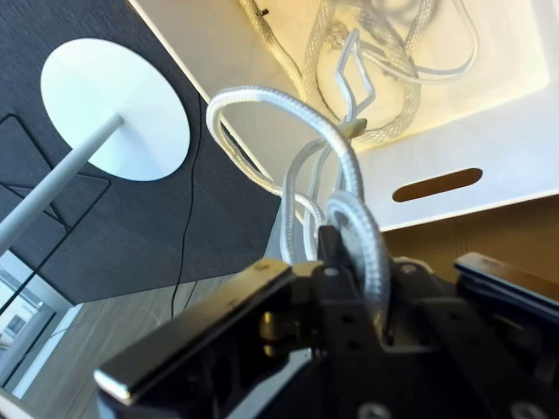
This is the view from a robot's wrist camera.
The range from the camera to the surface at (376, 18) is 475 mm.
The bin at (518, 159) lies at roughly 433 mm from the camera.
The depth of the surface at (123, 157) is 1722 mm.
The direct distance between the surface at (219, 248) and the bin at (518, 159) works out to 1617 mm.
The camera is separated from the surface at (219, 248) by 1950 mm.
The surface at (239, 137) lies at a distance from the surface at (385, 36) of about 203 mm.
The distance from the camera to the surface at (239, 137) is 451 mm.
